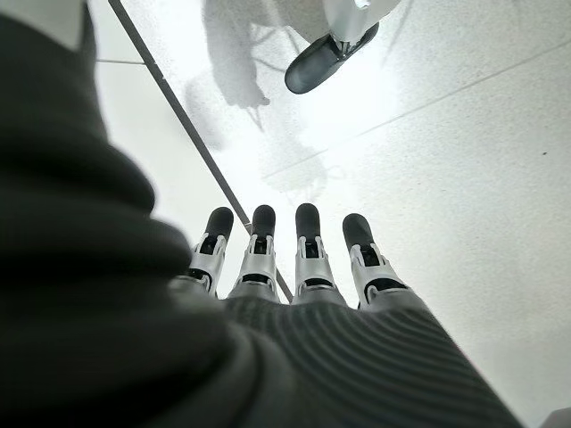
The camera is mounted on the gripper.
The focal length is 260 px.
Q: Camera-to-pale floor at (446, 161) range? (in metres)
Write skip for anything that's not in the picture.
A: It's roughly 0.564 m from the lens.
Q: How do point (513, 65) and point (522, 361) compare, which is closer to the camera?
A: It looks like point (513, 65) is nearer.
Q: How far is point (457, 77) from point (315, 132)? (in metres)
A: Somewhere around 0.275 m.
